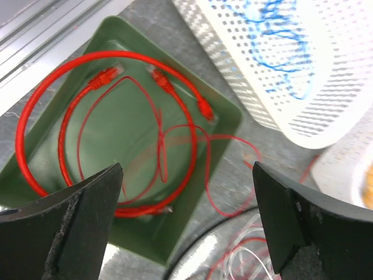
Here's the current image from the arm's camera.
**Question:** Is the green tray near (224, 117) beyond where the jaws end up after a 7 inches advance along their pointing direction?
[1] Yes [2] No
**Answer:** 2

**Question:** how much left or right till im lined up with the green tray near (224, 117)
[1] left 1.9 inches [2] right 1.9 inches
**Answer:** 2

